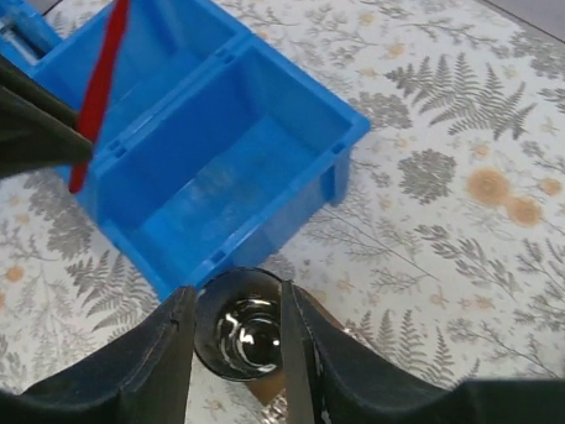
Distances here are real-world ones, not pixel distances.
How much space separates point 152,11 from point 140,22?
0.062 ft

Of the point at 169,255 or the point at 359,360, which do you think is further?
the point at 169,255

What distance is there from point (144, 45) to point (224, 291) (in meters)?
0.341

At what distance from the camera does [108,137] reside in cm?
57.6

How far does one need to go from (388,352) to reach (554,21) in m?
0.413

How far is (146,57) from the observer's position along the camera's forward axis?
0.581 m

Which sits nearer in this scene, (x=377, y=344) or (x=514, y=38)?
(x=377, y=344)

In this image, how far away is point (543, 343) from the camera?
445 mm

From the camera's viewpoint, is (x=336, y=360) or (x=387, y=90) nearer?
(x=336, y=360)

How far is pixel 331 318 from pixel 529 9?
420 mm

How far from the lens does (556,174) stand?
50.2 centimetres

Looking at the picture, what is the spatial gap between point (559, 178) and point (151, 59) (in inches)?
18.33

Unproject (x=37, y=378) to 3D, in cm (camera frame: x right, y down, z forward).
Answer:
(-25.6, 17.5, 47.9)

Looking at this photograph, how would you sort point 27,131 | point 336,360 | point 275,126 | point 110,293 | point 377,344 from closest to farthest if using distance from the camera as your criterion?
1. point 336,360
2. point 27,131
3. point 377,344
4. point 110,293
5. point 275,126

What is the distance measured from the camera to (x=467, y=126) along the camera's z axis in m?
0.533

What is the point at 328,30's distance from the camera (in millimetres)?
602

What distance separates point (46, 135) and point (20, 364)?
34.9 centimetres

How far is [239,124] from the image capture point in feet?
1.769

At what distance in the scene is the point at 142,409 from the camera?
7.1 cm

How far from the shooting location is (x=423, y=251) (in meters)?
0.487

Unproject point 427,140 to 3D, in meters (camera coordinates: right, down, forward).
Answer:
(0.152, -0.075, 0.532)

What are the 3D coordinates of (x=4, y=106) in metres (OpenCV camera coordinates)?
(-0.134, -0.051, 0.225)

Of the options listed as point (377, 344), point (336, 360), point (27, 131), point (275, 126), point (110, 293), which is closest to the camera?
point (336, 360)
